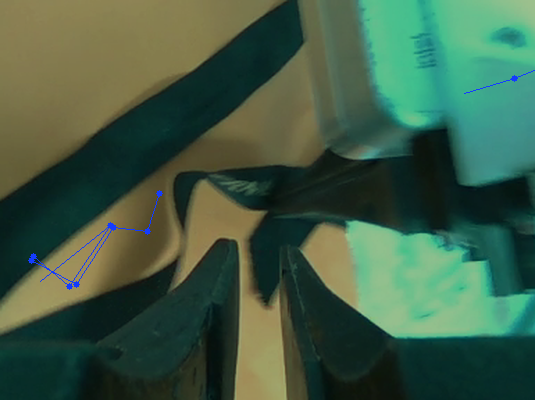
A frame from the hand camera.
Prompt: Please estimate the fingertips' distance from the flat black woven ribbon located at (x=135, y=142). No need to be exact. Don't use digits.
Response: Eight centimetres

